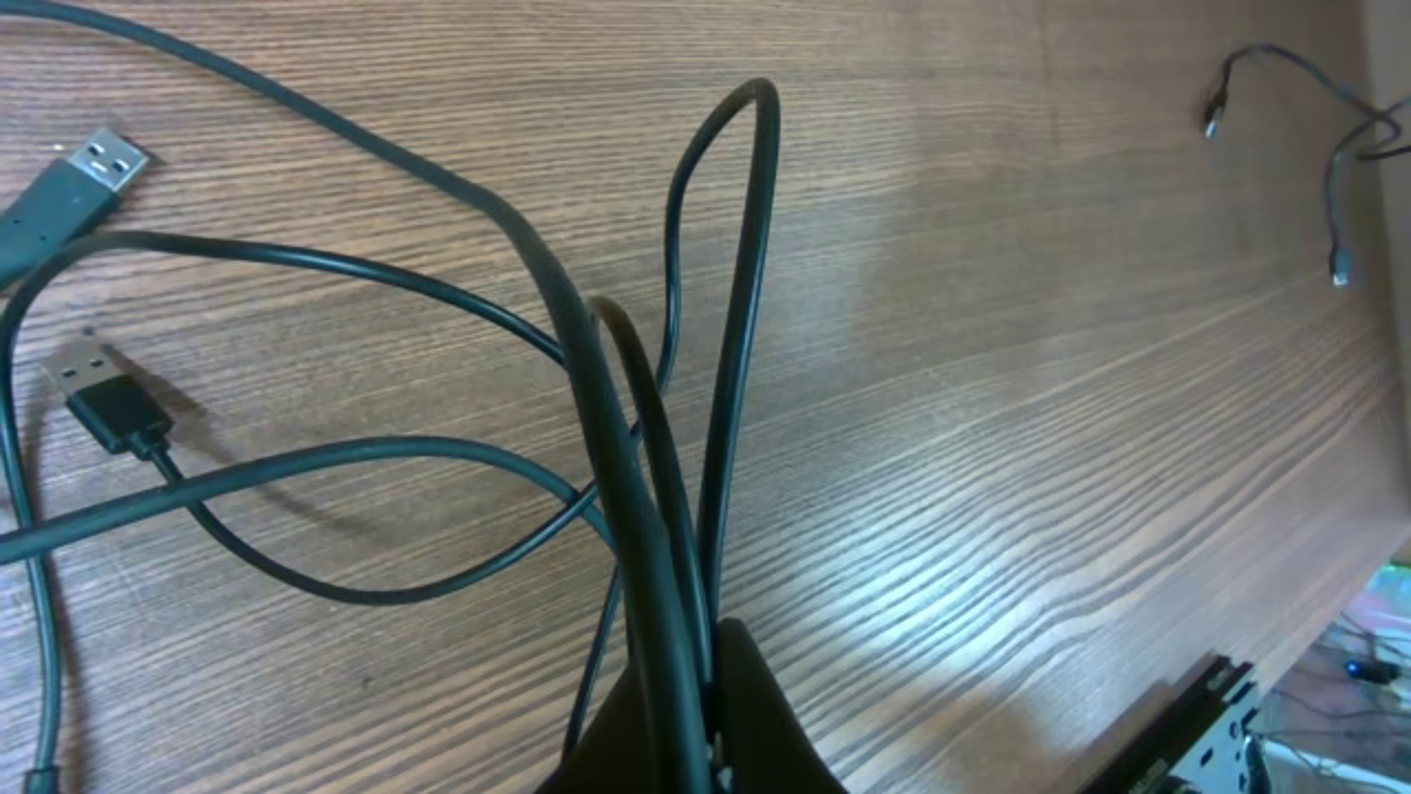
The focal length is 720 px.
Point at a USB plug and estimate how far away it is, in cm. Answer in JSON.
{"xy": [115, 406], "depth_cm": 17.9}
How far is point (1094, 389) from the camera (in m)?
0.412
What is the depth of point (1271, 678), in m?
0.524
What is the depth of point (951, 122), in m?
0.354
